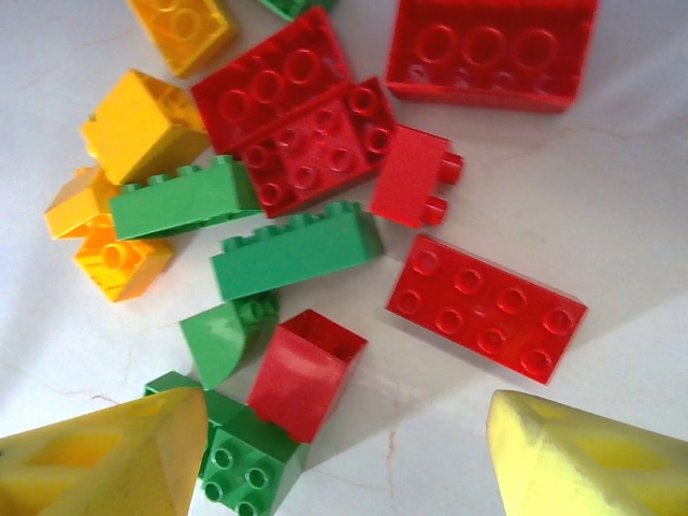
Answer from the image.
- In a horizontally flipped copy of this photo, which side of the red lego @ column 514, row 321 would the green studded plastic brick @ column 333, row 241 be on: left or right?
- Right.
- Hit the red lego @ column 514, row 321 sideways toward the nearest side edge of the frame. Which way is that, right or left?
- Right.
